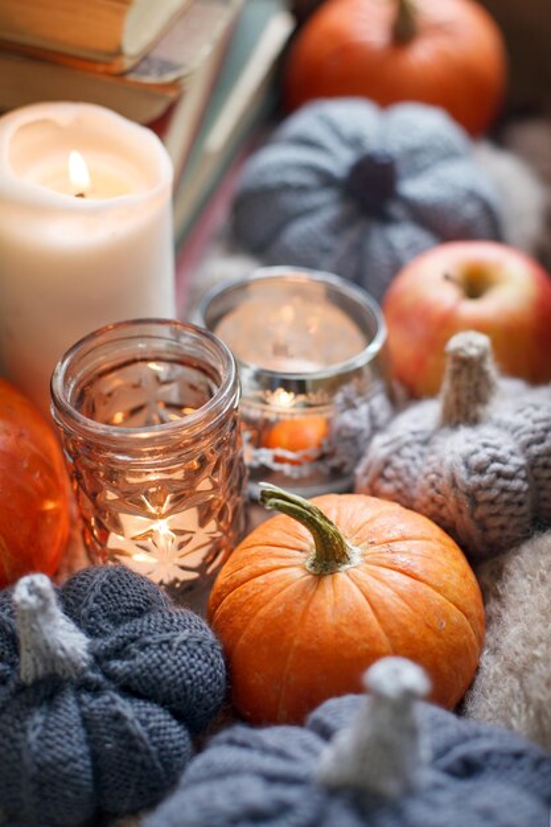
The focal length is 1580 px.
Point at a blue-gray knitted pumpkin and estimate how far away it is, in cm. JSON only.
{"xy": [362, 190], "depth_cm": 70.3}
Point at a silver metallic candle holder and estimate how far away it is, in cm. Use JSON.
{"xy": [301, 373], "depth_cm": 60.0}
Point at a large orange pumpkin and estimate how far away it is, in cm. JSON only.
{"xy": [341, 603], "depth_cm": 52.1}
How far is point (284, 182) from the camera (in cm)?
71.8
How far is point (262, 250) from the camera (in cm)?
73.3
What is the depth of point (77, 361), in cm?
56.1
